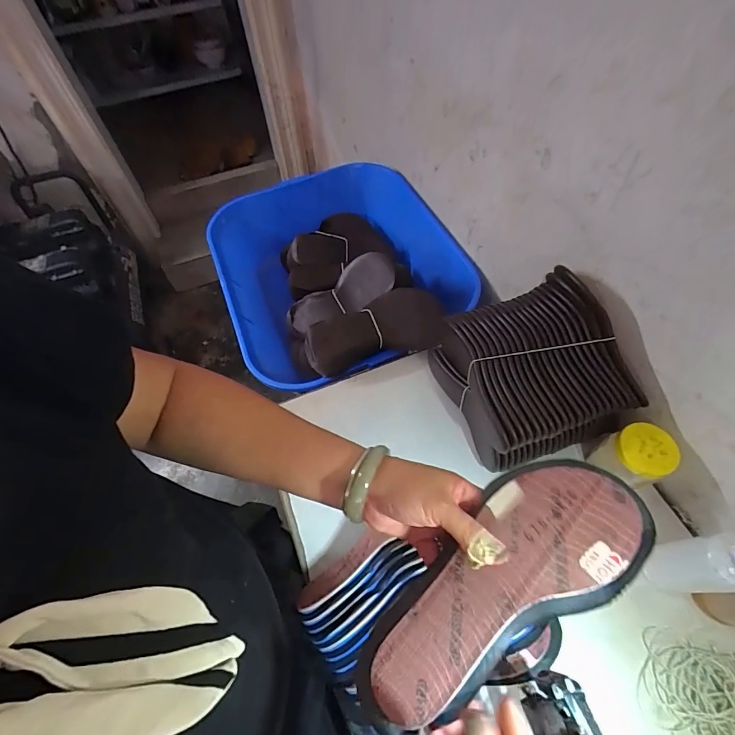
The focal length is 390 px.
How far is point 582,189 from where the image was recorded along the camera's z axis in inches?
21.21

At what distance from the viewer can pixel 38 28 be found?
1.23 metres

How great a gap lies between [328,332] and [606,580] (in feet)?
1.73

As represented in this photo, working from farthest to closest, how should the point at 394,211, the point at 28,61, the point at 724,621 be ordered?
the point at 28,61
the point at 394,211
the point at 724,621

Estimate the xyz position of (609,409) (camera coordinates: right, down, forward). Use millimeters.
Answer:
(333, 58, 541)

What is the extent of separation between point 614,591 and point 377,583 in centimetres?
28.3

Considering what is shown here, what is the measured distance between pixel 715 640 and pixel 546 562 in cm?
41.9

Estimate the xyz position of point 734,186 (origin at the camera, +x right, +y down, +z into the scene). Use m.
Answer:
(0.354, -0.174, 0.379)

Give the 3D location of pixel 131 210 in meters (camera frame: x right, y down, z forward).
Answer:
(-1.017, -0.675, 1.694)

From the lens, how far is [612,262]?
1.760ft

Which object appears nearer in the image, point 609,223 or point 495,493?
point 495,493

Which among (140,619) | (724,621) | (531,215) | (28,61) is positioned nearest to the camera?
(140,619)

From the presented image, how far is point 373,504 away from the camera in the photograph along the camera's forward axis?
0.33m

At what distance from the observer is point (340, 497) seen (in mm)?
343

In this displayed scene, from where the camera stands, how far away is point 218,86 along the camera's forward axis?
220.9cm

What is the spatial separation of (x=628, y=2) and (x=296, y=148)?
165.0 cm

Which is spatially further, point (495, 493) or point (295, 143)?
point (295, 143)

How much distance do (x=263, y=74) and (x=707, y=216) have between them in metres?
1.81

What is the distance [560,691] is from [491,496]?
0.648ft

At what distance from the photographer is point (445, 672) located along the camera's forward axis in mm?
278

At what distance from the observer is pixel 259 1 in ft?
4.30

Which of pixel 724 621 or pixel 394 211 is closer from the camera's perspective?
pixel 724 621

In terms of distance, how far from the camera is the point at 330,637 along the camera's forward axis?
1.512ft
